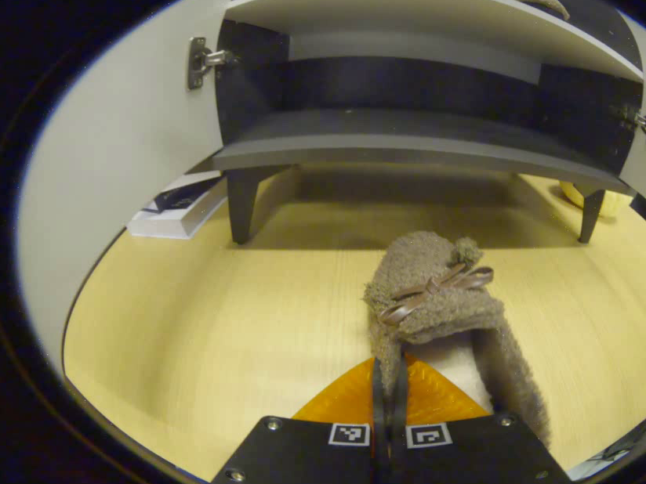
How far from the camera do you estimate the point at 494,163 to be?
0.503 feet

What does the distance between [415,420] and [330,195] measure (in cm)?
31.0

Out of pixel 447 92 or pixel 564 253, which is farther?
pixel 447 92

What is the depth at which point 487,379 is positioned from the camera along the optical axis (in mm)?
116

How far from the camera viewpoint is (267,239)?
0.891ft

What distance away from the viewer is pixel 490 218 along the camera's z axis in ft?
0.91

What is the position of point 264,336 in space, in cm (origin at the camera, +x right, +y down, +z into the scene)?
(-4.9, 8.2, 18.0)

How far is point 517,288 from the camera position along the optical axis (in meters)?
0.18

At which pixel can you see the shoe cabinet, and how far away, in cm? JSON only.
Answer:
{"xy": [414, 153], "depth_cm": 16.1}

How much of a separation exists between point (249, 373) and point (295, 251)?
0.467 ft

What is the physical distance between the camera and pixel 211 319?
7.57 inches

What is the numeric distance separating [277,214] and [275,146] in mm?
138

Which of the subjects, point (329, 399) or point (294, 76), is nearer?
point (329, 399)

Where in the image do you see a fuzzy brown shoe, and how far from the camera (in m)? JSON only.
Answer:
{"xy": [430, 301], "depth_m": 0.115}

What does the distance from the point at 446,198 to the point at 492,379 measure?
283 mm

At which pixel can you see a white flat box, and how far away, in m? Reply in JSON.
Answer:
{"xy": [181, 216], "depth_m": 0.273}

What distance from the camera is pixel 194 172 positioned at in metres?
0.19

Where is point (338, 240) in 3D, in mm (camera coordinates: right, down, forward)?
(16, -2, 265)

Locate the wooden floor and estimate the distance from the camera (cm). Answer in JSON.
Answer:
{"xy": [210, 325], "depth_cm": 18.8}

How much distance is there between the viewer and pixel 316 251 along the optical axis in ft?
0.83

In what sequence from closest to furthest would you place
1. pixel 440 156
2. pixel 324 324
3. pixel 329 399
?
pixel 329 399 < pixel 440 156 < pixel 324 324
